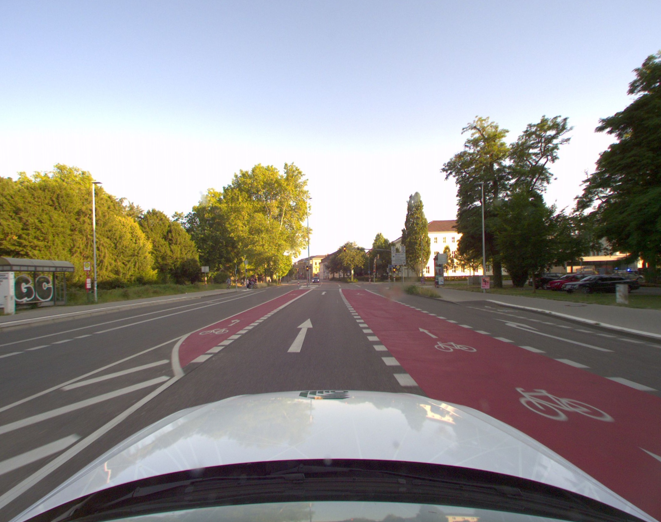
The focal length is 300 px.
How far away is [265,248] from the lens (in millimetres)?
57513

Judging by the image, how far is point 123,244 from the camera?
151 feet

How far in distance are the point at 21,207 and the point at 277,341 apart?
4759cm

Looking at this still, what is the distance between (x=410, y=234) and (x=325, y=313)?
64.2 m

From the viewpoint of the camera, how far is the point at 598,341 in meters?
7.11

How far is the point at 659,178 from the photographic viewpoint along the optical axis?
67.7 ft

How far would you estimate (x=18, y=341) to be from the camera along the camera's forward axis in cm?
804

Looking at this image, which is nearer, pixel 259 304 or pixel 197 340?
pixel 197 340

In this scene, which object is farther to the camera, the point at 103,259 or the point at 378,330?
the point at 103,259

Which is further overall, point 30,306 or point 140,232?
point 140,232

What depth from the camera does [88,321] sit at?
460 inches

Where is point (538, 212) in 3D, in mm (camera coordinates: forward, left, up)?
(23373, -15611, 3524)

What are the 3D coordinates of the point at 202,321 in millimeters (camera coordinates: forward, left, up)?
(10514, 4614, -2153)

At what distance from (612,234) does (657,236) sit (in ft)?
7.32

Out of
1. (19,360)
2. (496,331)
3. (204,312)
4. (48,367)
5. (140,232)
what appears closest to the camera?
(48,367)

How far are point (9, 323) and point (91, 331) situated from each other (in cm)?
496

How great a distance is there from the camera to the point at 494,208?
84.4ft

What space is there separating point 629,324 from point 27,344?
55.2ft

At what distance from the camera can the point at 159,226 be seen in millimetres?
59303

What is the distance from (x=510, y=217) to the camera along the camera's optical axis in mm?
25024

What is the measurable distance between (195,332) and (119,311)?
10.3 m

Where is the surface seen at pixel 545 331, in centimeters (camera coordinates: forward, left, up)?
(841, -592, -195)

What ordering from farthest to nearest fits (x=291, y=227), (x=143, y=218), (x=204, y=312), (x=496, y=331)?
(x=291, y=227) → (x=143, y=218) → (x=204, y=312) → (x=496, y=331)
